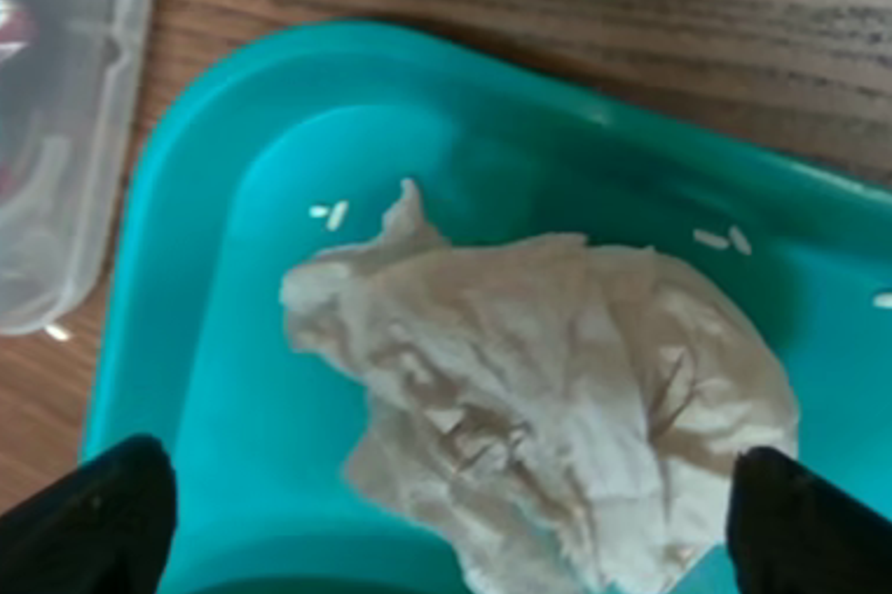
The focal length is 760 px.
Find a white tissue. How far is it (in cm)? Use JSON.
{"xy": [570, 373], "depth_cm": 9.7}
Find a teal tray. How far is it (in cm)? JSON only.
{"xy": [350, 106], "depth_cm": 14.6}
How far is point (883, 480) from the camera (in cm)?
13.2
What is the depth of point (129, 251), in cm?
15.0
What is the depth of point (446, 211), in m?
0.145
